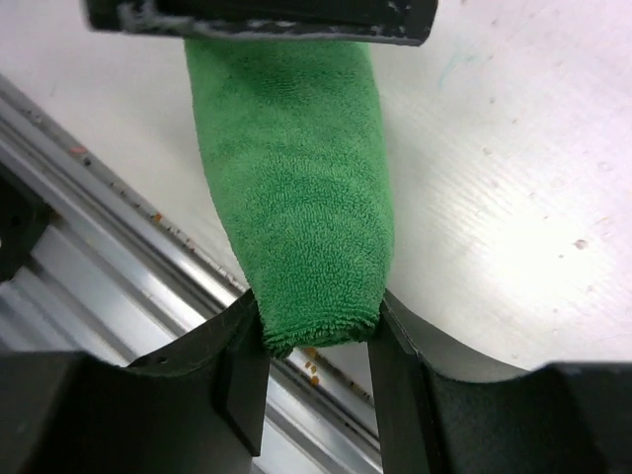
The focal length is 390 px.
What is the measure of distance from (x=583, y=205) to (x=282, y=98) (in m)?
0.14

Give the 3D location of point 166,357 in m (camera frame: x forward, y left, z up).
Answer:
(0.076, 0.031, -0.022)

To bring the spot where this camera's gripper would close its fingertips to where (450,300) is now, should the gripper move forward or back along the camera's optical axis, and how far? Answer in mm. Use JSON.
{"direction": "forward", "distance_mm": 31}

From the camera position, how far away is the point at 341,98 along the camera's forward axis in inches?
5.18

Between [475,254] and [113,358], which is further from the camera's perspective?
[113,358]

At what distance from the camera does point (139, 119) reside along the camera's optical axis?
0.21m

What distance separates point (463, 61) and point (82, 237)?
0.22 metres

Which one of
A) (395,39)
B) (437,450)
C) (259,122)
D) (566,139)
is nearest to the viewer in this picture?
(437,450)

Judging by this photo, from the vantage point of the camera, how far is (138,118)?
0.21 m

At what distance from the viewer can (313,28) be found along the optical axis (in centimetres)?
8.9

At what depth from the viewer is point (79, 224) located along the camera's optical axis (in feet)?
0.71

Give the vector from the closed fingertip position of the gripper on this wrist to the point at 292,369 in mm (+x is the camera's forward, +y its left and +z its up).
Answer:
(43, 14, -45)

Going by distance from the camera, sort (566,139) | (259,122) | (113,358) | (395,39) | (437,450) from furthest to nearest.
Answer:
(113,358)
(566,139)
(259,122)
(395,39)
(437,450)

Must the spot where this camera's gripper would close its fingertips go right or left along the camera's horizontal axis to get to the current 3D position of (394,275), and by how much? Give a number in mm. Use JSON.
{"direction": "right", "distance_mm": 35}

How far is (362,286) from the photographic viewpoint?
115 mm

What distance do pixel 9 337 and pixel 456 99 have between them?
27.7 centimetres

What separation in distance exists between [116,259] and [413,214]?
16.1 cm

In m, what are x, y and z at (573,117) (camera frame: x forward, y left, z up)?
(0.171, -0.111, 0.056)

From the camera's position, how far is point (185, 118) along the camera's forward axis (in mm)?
208

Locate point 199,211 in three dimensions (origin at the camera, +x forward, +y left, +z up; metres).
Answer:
(0.205, 0.066, 0.017)

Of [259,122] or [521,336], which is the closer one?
[259,122]

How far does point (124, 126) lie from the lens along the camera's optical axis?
215 millimetres

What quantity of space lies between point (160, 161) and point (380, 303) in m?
0.15

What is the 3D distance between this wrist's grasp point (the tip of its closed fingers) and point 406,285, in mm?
53

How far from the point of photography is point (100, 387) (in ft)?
0.12

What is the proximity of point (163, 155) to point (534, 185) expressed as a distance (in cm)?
18.7

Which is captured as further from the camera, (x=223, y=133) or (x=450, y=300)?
(x=450, y=300)
